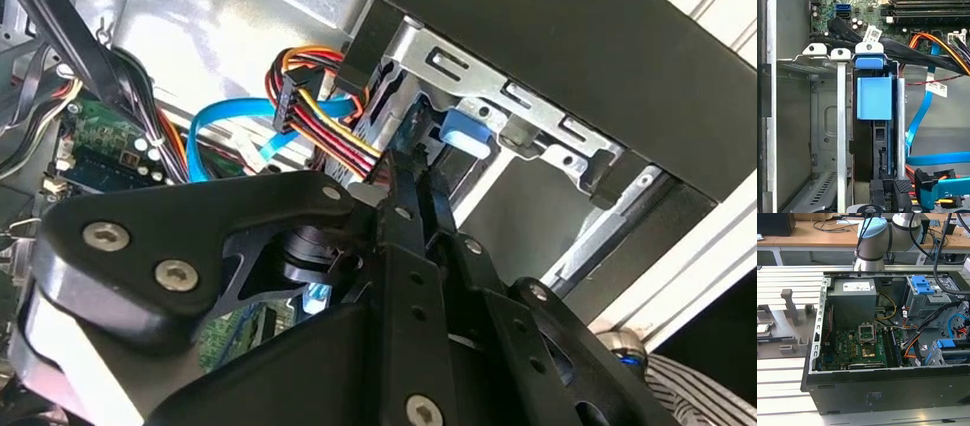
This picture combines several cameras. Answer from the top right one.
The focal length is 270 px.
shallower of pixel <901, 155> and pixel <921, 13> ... pixel <901, 155>
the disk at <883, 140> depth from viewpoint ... 172 mm
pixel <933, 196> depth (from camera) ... 159 mm
